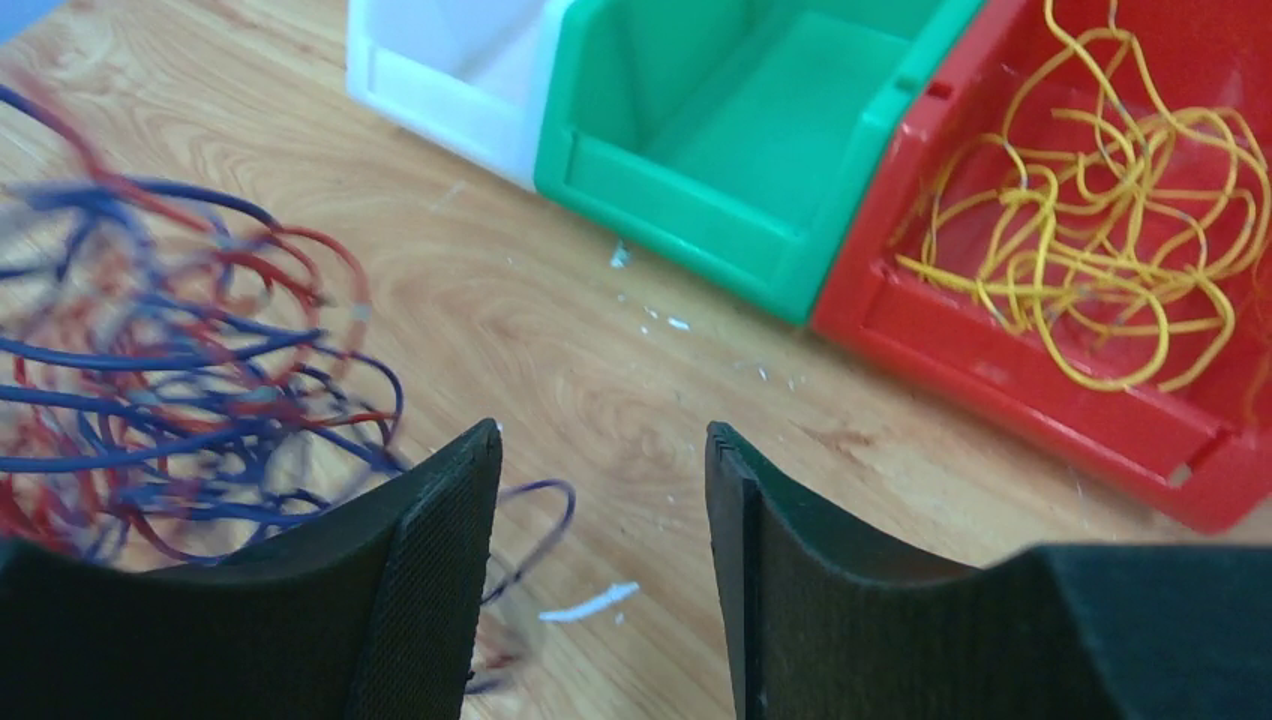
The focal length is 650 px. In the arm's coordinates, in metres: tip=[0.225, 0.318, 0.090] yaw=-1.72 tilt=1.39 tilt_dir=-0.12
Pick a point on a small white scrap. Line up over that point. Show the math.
Small white scrap: at (620, 591)
Spot straight below the gripper: (649, 529)
Error right in the image ≈ -0.010 m
Error up in the image ≈ -0.020 m
Image right, in the arm's axes = (cos(yaw), sin(yaw)) = (cos(-1.72), sin(-1.72)) = (-0.149, -0.989)
Image up, in the arm's axes = (-sin(yaw), cos(yaw)) = (0.989, -0.149)
Move = error right * image right + error up * image up = -0.010 * (-0.149, -0.989) + (-0.020) * (0.989, -0.149) = (-0.018, 0.013) m
Target = tip + move = (0.225, 0.318) + (-0.018, 0.013) = (0.207, 0.331) m
Length of the move = sqrt((-0.018)^2 + 0.013^2) = 0.022 m
Lined up before moving (within 0.02 m)? 0.022 >= 0.02, so no
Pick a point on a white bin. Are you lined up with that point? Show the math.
White bin: at (435, 81)
Spot straight below the gripper: (649, 529)
Error right in the image ≈ -0.082 m
Error up in the image ≈ 0.179 m
Image right, in the arm's axes = (cos(yaw), sin(yaw)) = (cos(-1.72), sin(-1.72)) = (-0.149, -0.989)
Image up, in the arm's axes = (-sin(yaw), cos(yaw)) = (0.989, -0.149)
Move = error right * image right + error up * image up = -0.082 * (-0.149, -0.989) + 0.179 * (0.989, -0.149) = (0.189, 0.054) m
Target = tip + move = (0.225, 0.318) + (0.189, 0.054) = (0.414, 0.372) m
Length of the move = sqrt(0.189^2 + 0.054^2) = 0.197 m
Lined up (within 0.02 m)? 0.197 >= 0.02, so no
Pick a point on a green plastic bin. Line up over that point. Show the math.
Green plastic bin: at (731, 101)
Spot straight below the gripper: (649, 529)
Error right in the image ≈ 0.042 m
Error up in the image ≈ 0.192 m
Image right, in the arm's axes = (cos(yaw), sin(yaw)) = (cos(-1.72), sin(-1.72)) = (-0.149, -0.989)
Image up, in the arm's axes = (-sin(yaw), cos(yaw)) = (0.989, -0.149)
Move = error right * image right + error up * image up = 0.042 * (-0.149, -0.989) + 0.192 * (0.989, -0.149) = (0.184, -0.070) m
Target = tip + move = (0.225, 0.318) + (0.184, -0.070) = (0.409, 0.248) m
Length of the move = sqrt(0.184^2 + (-0.070)^2) = 0.197 m
Lined up before moving (within 0.02 m)? 0.197 >= 0.02, so no
